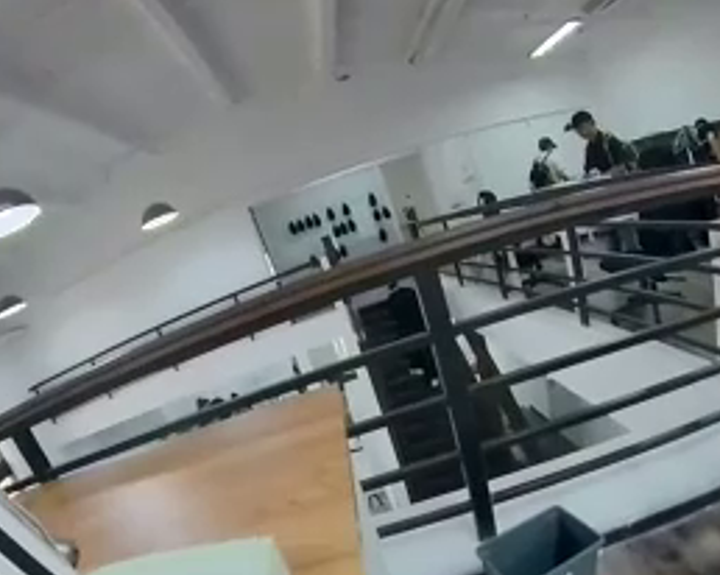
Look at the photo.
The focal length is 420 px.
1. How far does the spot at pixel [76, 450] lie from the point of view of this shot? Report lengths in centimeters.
615.1
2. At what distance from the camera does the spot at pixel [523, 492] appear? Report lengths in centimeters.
112.9
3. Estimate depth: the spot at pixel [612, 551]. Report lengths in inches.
39.8
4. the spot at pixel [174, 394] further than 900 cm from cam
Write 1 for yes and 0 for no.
0
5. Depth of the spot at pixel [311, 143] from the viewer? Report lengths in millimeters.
6609
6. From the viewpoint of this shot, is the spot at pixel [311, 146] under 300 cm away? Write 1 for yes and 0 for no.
0
